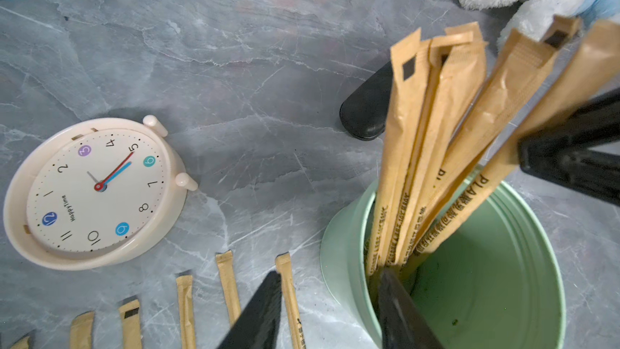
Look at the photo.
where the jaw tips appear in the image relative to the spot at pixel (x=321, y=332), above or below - Above.
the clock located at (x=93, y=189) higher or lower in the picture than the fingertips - Higher.
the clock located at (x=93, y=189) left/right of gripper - Left.
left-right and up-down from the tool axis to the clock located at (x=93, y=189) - Left 215 mm; down 43 mm.
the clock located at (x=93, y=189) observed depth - 215 mm.
